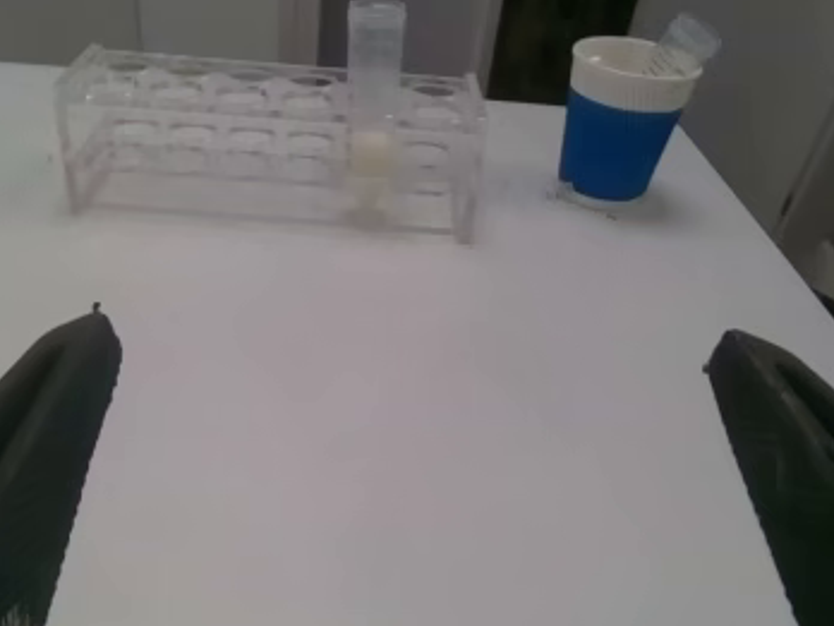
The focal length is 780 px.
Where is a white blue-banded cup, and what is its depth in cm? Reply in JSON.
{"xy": [624, 99], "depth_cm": 45.4}
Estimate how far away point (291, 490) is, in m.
0.300
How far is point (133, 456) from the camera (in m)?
0.309
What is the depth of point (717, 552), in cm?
29.0
